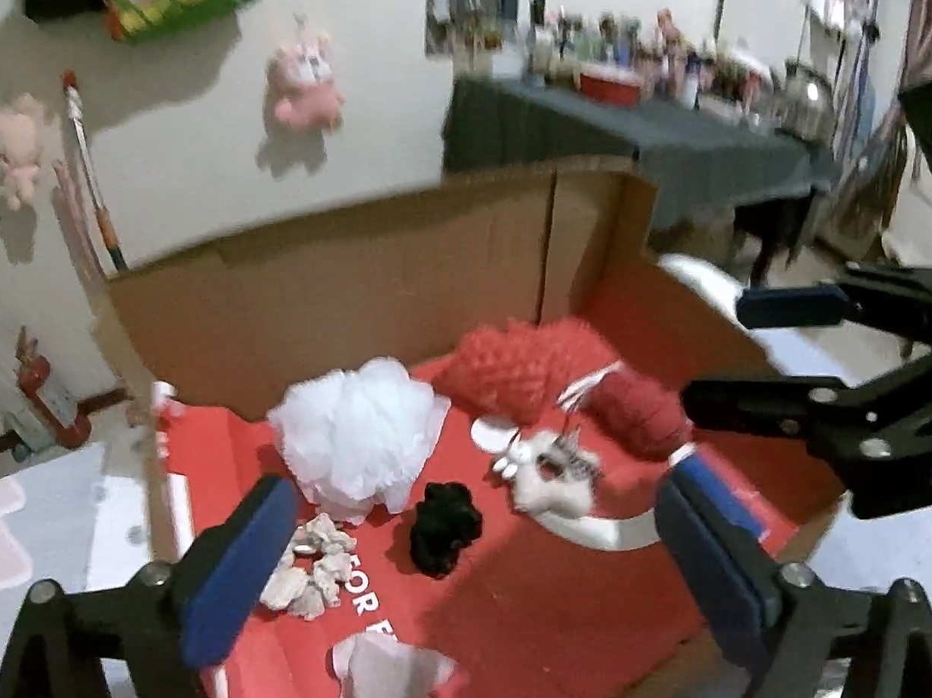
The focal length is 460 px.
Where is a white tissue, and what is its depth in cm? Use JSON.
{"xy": [358, 436], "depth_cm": 22.0}
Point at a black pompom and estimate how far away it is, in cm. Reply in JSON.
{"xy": [445, 518], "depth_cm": 21.2}
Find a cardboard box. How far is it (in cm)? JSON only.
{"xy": [240, 317], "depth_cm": 23.9}
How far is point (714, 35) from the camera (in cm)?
143.0
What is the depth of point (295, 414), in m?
0.221
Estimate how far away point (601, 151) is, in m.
0.796
